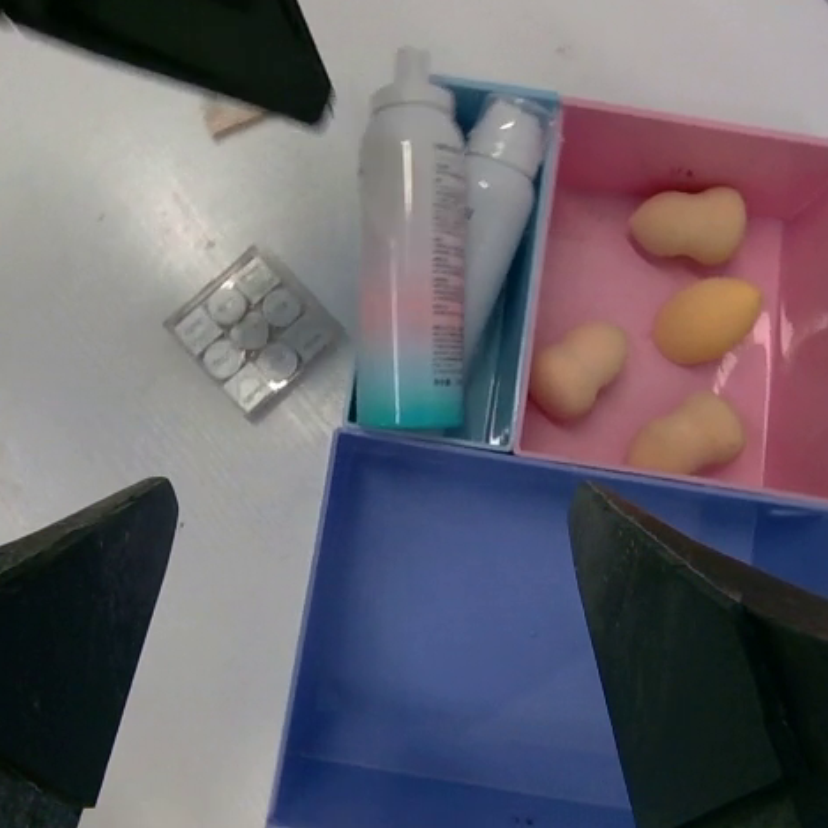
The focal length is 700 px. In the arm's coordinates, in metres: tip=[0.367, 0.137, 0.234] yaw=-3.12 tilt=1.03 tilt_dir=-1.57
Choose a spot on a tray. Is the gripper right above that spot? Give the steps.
Tray: pixel (557, 662)
Going straight down, the gripper lands at: (372, 512)
Gap right in the image ≈ 0.094 m
Gap up in the image ≈ -0.076 m
Image right, in the arm's axes = (cos(yaw), sin(yaw)) = (cos(-3.12), sin(-3.12)) = (-1.000, -0.022)
Image up, in the arm's axes = (-sin(yaw), cos(yaw)) = (0.022, -1.000)
Move = gap right × image right + gap up × image up = 0.094 × (-1.000, -0.022) + (-0.076) × (0.022, -1.000) = (-0.096, 0.074) m
Goal = tip + move = (0.367, 0.137) + (-0.096, 0.074) = (0.271, 0.211) m
Distance to move = √((-0.096)² + 0.074²) = 0.121 m
Lined up (within 0.02 m)? 0.121 ≥ 0.02, so no
